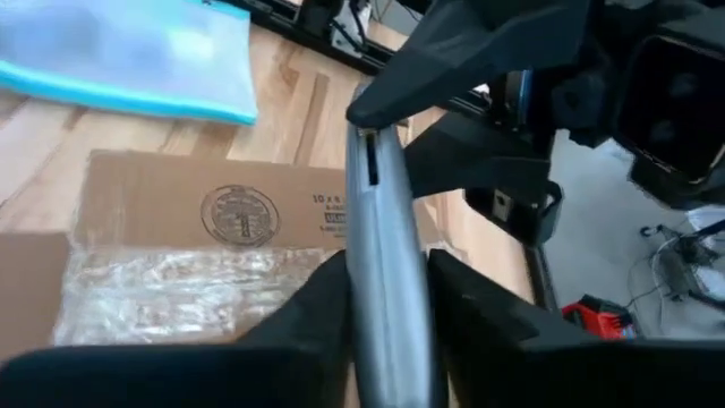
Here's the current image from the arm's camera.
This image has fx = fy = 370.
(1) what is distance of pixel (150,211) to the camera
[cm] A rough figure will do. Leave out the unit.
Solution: 23
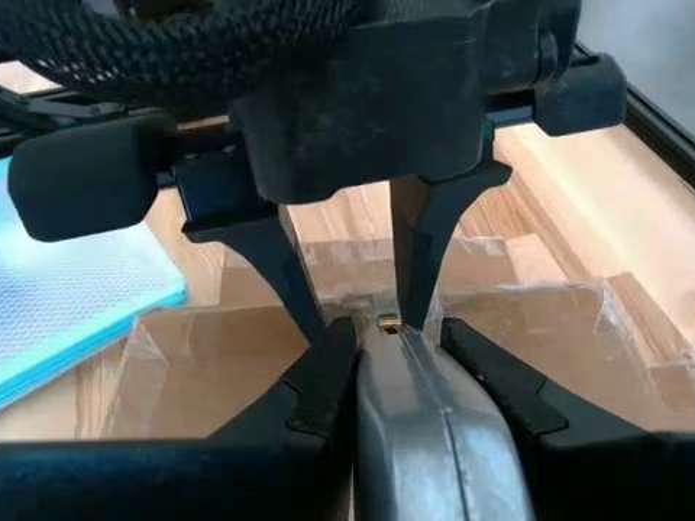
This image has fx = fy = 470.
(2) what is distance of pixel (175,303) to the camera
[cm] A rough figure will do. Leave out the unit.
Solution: 32
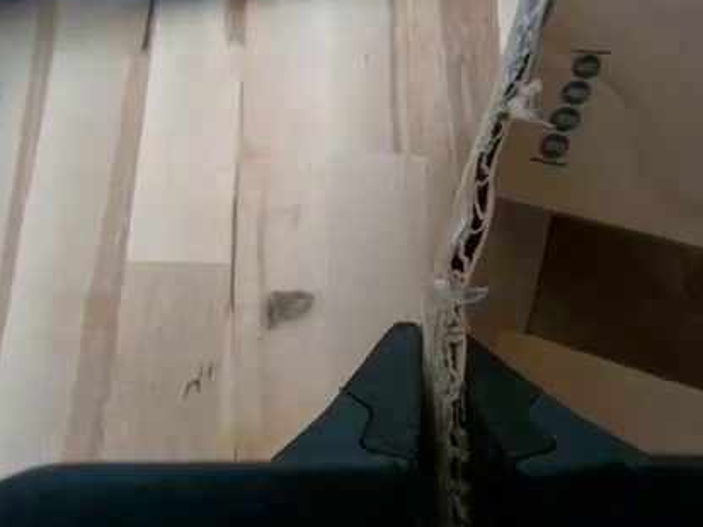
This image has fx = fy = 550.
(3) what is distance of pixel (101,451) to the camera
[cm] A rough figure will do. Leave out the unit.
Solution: 22
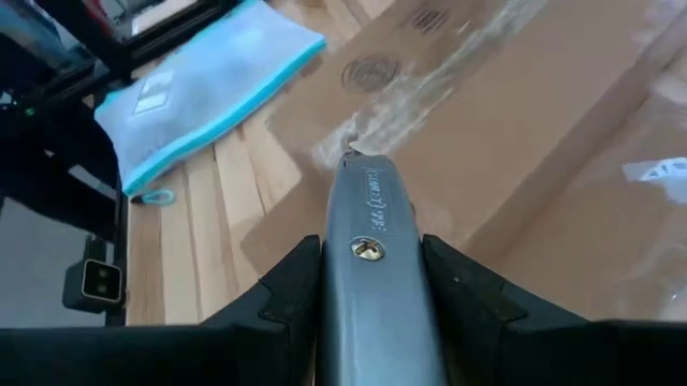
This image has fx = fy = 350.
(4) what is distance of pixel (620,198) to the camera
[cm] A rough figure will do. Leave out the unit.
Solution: 28
